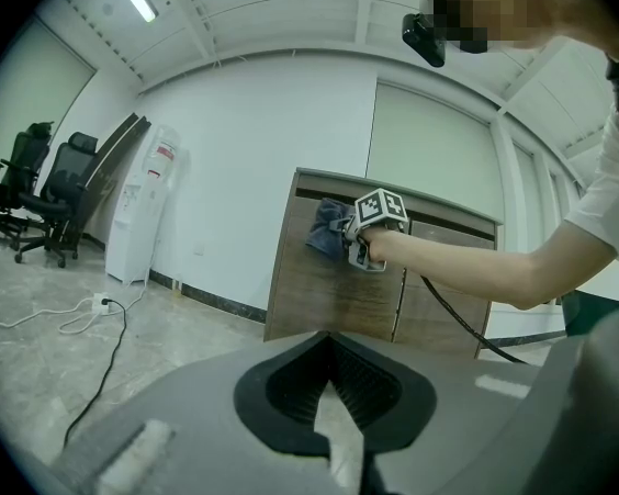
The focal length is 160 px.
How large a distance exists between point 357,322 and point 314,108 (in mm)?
1520

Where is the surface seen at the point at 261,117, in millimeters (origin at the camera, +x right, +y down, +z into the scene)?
(-411, -1073, 1161)

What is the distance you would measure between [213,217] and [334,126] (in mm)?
1120

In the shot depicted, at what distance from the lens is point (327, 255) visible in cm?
43.7

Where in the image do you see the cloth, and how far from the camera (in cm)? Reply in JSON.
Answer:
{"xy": [324, 228], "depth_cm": 44.0}

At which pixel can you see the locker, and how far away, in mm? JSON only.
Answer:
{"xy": [345, 294], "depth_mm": 443}

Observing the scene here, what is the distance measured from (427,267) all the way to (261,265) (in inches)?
37.55

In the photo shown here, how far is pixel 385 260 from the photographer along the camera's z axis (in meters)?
0.30

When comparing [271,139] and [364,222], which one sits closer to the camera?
[364,222]

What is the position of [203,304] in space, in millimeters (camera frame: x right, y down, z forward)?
(-760, 400, 1048)

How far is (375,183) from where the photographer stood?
1.488ft

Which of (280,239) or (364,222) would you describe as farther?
(280,239)

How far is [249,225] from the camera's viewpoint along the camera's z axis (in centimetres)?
108.0

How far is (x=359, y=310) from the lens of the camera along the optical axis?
43.4 cm

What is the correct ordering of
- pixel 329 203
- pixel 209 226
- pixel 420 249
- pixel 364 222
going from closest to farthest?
pixel 420 249 < pixel 364 222 < pixel 329 203 < pixel 209 226

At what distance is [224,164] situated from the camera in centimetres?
115.1

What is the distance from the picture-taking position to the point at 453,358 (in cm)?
36.9

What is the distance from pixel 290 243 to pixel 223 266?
0.82m

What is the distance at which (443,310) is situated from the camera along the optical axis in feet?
1.31

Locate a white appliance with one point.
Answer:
[141, 212]
